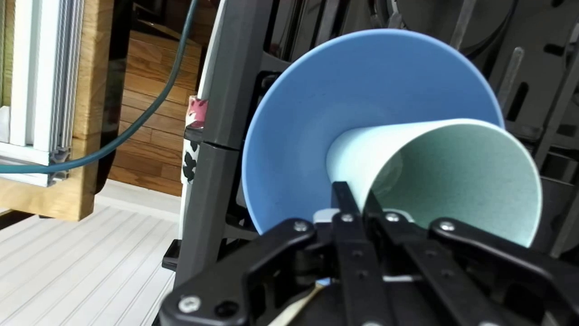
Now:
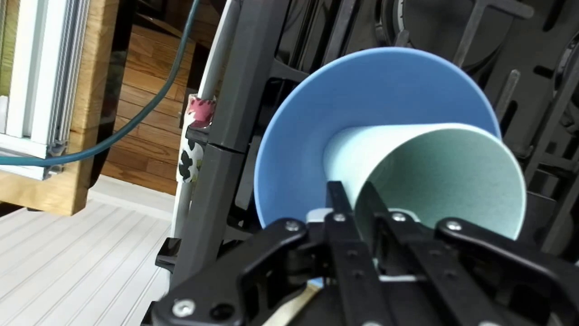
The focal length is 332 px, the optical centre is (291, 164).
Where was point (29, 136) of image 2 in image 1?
[31, 145]
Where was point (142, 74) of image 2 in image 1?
[153, 81]
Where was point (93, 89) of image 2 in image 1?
[92, 95]
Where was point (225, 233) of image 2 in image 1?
[224, 232]
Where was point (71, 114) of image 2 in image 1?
[73, 121]
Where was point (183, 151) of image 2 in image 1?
[186, 153]
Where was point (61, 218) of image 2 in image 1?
[80, 226]
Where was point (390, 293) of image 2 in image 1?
on the gripper
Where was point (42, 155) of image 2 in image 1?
[45, 163]
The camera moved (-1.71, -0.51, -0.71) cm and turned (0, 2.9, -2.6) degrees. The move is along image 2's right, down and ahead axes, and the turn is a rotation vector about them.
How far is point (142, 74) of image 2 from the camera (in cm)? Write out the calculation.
In image 1: (153, 81)
Lens distortion: small
Corrected for the turn = (153, 81) rotated by (0, -2.9, 2.6) degrees = (137, 72)
Disparity in x = 137 - 142 = -5 px, too small to triangulate
Depth ≈ 114.8 cm
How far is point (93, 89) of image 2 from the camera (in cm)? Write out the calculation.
In image 1: (92, 95)
Lens distortion: small
Corrected for the turn = (92, 95) rotated by (0, -2.9, 2.6) degrees = (72, 83)
Disparity in x = 72 - 93 = -21 px
Pixels from centre = 72 - 291 = -219 px
Depth = (focal length * move right - pixels from centre * move ahead) / disparity = (332 * (-1.71) - (-219) * (-0.71)) / (-21) = (-567.72 - 155.49) / (-21) = -723.21 / (-21) = 34.4 cm
